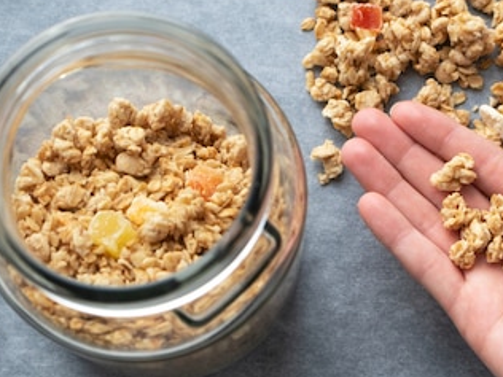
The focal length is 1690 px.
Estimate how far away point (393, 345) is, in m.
0.678
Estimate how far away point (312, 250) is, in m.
0.682
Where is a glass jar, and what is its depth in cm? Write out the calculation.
Position in the image: (190, 293)
Opposite edges: (53, 29), (228, 363)
Apparent span = √((228 − 53)² + (363 − 29)²) = 377 px
Actual span ≈ 13.5 cm
Depth = focal length × actual span ÷ apparent span = 1690 × 13.5 ÷ 377 = 60.5 cm
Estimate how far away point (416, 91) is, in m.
0.697
